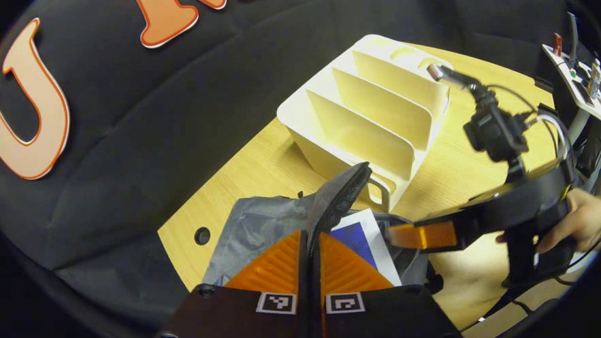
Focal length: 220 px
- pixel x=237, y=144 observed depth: 0.605 m
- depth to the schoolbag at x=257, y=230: 0.430 m
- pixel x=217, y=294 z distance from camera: 0.069 m
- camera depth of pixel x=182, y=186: 0.537 m
